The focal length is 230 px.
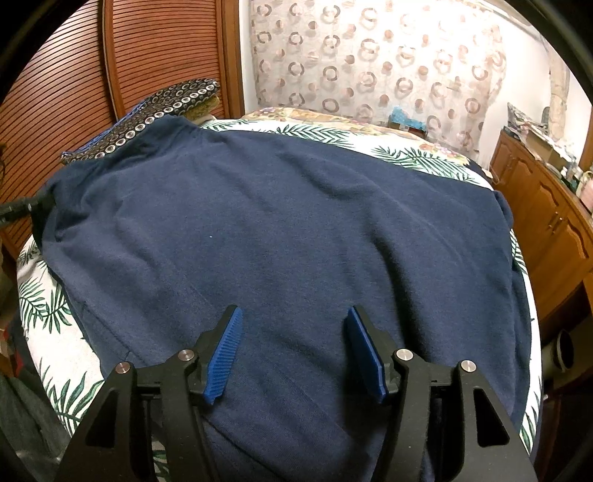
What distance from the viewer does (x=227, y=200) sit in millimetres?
177

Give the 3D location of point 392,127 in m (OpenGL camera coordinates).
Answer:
(0.785, 1.018, -1.540)

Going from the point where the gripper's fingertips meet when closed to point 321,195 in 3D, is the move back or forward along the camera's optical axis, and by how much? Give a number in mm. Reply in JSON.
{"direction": "forward", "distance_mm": 49}

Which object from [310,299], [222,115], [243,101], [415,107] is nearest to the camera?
[310,299]

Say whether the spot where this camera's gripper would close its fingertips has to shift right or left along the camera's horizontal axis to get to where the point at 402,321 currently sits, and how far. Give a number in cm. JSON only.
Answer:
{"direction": "right", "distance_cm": 5.8}

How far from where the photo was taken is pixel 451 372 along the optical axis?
0.065 meters

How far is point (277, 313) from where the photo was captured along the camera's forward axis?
11.9 cm

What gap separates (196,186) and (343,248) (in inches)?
5.70

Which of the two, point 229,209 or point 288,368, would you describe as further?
point 229,209

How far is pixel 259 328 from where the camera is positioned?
115 millimetres

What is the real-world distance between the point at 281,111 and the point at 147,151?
129.8 cm

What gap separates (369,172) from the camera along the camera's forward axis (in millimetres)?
198

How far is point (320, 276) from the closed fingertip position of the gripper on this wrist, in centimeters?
2.7

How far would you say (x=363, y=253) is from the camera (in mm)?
142

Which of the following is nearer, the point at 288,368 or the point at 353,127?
the point at 288,368

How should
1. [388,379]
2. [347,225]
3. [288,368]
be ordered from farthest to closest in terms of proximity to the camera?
[347,225] → [288,368] → [388,379]

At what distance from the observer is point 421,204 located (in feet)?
0.562

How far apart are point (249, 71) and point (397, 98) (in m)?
1.455

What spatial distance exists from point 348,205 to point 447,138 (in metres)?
2.084

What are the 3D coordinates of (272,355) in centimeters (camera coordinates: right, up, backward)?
(-1.2, -5.1, -10.7)

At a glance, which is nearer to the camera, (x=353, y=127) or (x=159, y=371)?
(x=159, y=371)

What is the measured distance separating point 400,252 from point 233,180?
0.151 metres

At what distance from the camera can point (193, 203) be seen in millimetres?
178

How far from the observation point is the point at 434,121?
57.20 inches

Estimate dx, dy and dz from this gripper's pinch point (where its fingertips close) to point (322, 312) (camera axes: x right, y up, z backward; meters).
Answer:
(0.014, 0.005, 0.010)

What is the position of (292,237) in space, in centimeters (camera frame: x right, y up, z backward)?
(-0.2, 1.1, -15.3)

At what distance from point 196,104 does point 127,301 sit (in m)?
0.384
